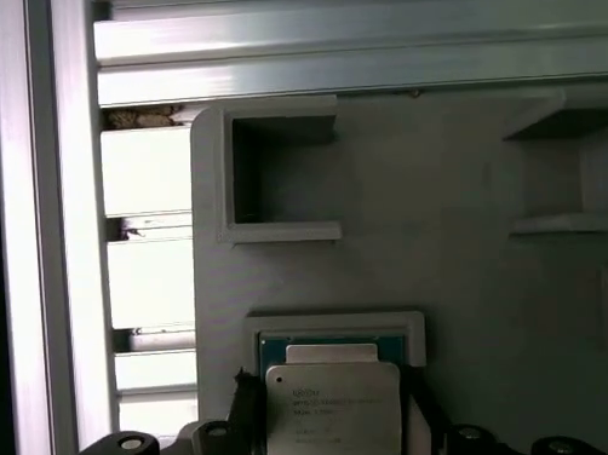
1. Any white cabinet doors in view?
no
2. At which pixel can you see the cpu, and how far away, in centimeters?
[332, 420], 15 cm
